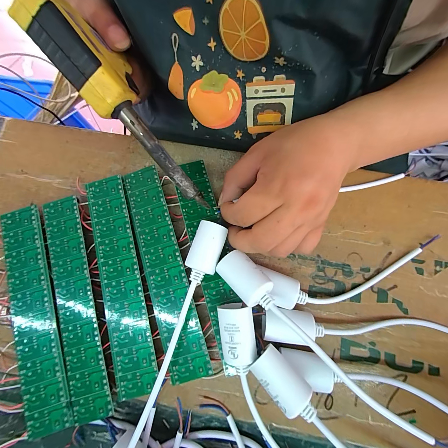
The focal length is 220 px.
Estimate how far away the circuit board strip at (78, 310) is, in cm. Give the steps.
Edges: (58, 200), (94, 419)
True span ≈ 20.8 cm
Apparent span = √((94 - 58)² + (419 - 200)²) = 222 px
Depth = focal length × true span / apparent span = 220 × 20.8 / 222 = 20.6 cm
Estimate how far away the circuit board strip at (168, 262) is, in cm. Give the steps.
Edges: (138, 170), (193, 379)
True span ≈ 20.6 cm
Apparent span = √((193 - 138)² + (379 - 170)²) = 216 px
Depth = focal length × true span / apparent span = 220 × 20.6 / 216 = 21.0 cm
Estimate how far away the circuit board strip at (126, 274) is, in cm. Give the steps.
Edges: (105, 178), (140, 397)
True span ≈ 20.8 cm
Apparent span = √((140 - 105)² + (397 - 178)²) = 222 px
Depth = focal length × true span / apparent span = 220 × 20.8 / 222 = 20.6 cm
